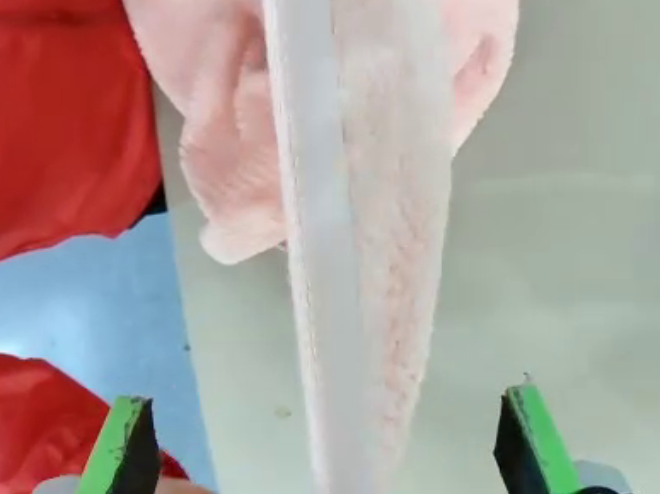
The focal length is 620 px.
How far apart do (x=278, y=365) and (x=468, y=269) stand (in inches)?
8.58

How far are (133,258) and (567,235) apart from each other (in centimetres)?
154.6

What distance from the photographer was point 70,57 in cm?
48.2

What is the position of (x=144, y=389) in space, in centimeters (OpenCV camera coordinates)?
(-60.9, 46.8, 193.4)

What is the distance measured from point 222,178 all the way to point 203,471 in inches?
66.17

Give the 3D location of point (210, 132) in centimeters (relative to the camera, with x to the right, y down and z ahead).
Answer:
(-9.6, -9.2, 48.4)

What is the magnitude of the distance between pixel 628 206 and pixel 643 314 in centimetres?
9.2

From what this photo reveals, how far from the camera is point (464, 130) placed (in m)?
0.470

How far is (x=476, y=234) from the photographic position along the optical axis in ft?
1.650

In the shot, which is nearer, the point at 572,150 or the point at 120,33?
the point at 572,150

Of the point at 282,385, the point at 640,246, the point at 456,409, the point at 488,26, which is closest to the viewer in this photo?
the point at 488,26

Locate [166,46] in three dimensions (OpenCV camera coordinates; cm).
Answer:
(-15.5, -18.8, 55.0)

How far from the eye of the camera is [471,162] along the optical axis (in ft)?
1.608

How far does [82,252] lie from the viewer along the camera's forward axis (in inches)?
74.31

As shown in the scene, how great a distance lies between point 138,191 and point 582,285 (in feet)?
1.466

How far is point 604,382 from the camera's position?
0.492 metres

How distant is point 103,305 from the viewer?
1.908 meters

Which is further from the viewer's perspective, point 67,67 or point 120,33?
point 120,33

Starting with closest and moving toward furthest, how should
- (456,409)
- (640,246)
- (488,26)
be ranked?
(488,26), (640,246), (456,409)

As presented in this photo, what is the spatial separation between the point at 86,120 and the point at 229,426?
0.359m

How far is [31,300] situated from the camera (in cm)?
205.0

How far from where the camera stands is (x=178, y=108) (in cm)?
57.1

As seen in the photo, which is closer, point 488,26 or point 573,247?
point 488,26
